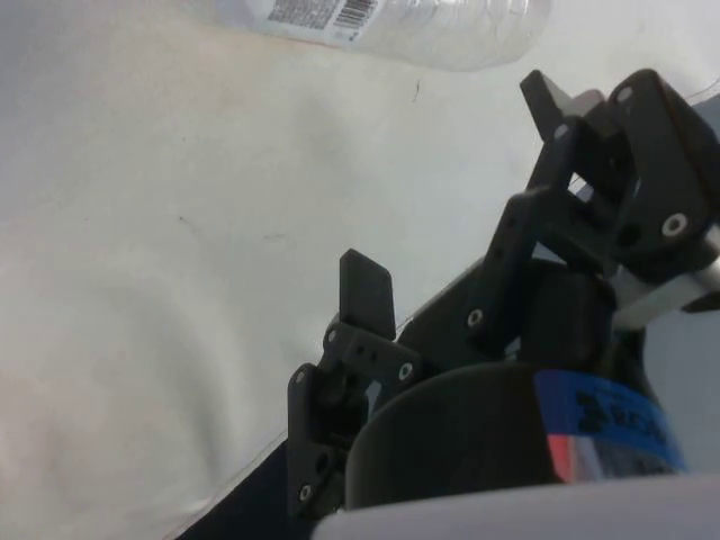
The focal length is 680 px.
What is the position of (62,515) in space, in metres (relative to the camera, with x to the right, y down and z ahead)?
(-0.266, 0.207, 0.612)

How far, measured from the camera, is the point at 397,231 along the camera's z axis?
53.0 cm

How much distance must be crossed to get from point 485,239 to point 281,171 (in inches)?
10.38

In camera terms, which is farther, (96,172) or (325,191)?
(325,191)

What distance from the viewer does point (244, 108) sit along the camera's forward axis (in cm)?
35.7

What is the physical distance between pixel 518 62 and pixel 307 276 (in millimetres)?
209

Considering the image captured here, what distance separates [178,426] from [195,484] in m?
0.150

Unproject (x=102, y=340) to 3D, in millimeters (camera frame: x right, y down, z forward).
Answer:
(-168, 38, 446)

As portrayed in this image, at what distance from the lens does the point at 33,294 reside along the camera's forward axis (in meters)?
0.383

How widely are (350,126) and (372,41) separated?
0.421 ft

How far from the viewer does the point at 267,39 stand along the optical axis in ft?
1.090

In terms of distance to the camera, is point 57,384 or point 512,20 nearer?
point 512,20

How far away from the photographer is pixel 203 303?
0.471 metres

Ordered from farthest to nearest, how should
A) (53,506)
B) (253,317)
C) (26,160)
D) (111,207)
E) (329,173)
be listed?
(53,506) → (253,317) → (329,173) → (111,207) → (26,160)

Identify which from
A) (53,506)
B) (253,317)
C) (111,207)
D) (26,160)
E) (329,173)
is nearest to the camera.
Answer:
(26,160)

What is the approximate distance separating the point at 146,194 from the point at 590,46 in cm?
31.4

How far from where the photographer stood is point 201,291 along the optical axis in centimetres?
46.0

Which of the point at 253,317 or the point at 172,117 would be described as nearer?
the point at 172,117

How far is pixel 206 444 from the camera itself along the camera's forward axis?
25.64 inches

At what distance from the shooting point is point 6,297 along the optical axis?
1.226 ft

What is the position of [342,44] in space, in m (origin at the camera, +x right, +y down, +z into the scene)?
(-0.008, -0.096, 0.276)

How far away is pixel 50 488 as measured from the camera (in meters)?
0.563

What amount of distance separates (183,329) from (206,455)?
233 millimetres
